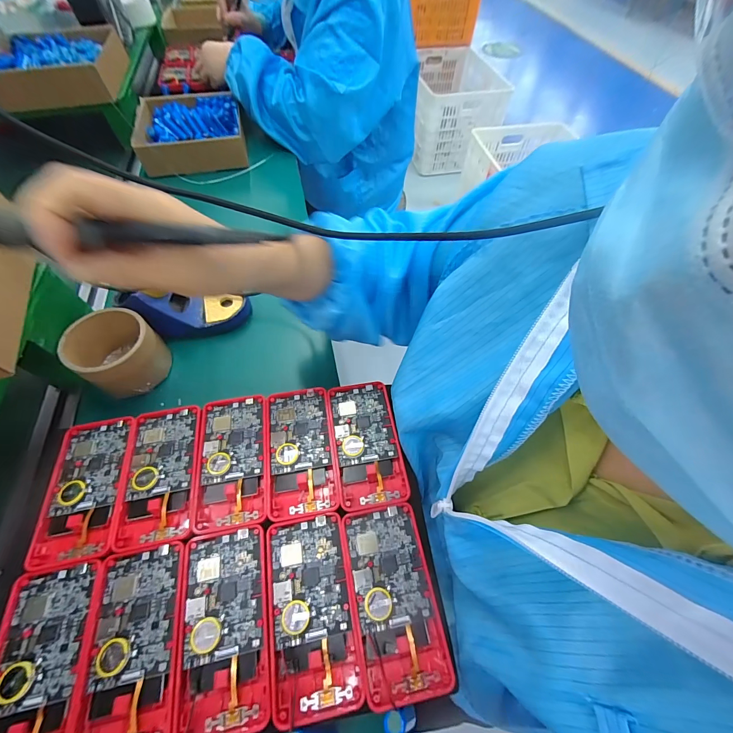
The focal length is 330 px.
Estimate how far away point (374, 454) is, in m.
0.312
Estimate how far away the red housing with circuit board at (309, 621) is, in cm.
24.9
